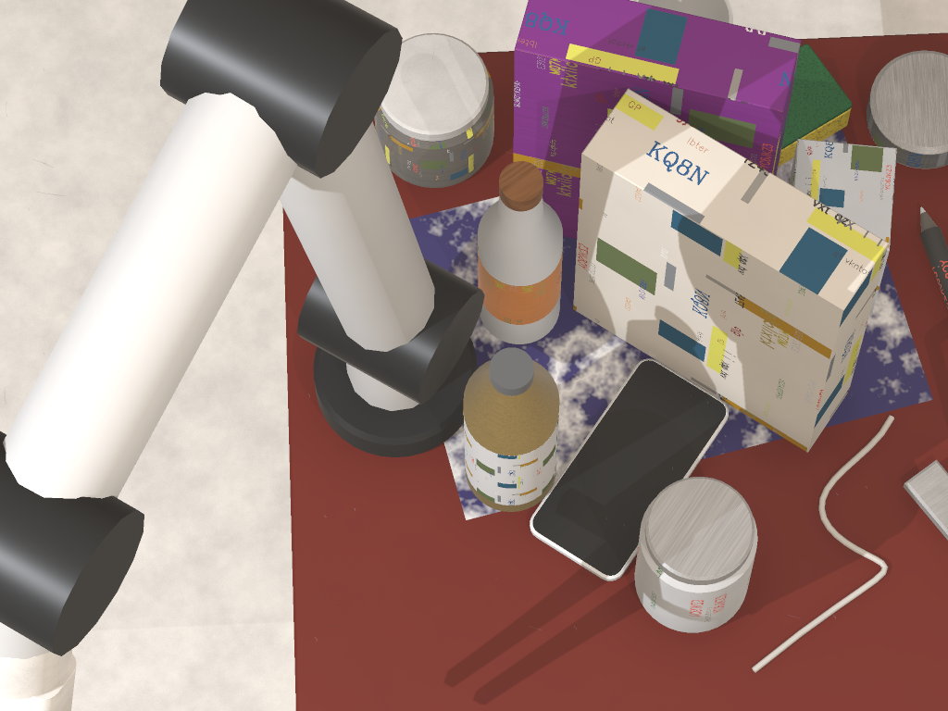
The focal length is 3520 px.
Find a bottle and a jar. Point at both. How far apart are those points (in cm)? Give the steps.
Bottle: pixel (511, 431), depth ≈ 239.6 cm
Jar: pixel (437, 112), depth ≈ 254.7 cm
Gap across the image ≈ 23.4 cm
Depth gap = 254.7 - 239.6 = 15.1 cm
Distance = sqrt(gap across the image^2 + depth gap^2) = sqrt(23.4^2 + 15.1^2) = 27.8 cm
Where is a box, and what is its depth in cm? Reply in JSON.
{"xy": [722, 269], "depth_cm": 235.6}
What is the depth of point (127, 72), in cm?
349.5
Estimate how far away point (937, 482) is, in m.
2.534
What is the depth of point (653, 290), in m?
2.464
